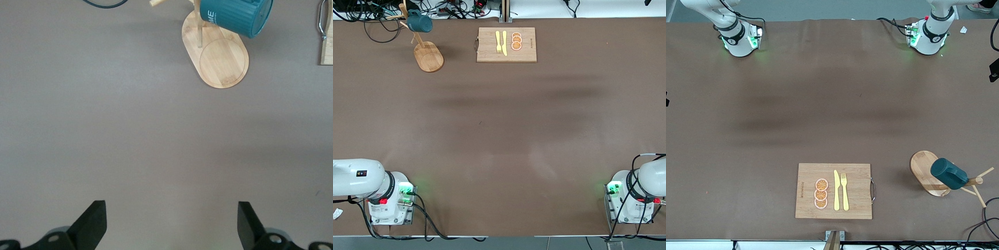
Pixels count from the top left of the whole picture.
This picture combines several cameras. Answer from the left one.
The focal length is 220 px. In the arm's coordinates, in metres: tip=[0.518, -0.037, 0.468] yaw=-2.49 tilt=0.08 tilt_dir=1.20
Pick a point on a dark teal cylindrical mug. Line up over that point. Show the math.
Dark teal cylindrical mug: pixel (236, 11)
Going straight down, the gripper lands at: (193, 130)
Gap right in the image ≈ 0.080 m
Gap up in the image ≈ 0.221 m
Image right, in the arm's axes = (cos(yaw), sin(yaw)) = (cos(-2.49), sin(-2.49)) = (-0.795, -0.606)
Image up, in the arm's axes = (-sin(yaw), cos(yaw)) = (0.606, -0.795)
Move = gap right × image right + gap up × image up = 0.080 × (-0.795, -0.606) + 0.221 × (0.606, -0.795) = (0.070, -0.224) m
Goal = tip + move = (0.518, -0.037) + (0.070, -0.224) = (0.588, -0.261) m
Length of the move = √(0.070² + (-0.224)²) = 0.235 m
Lined up before the move (within 0.02 m)? 0.235 ≥ 0.02, so no
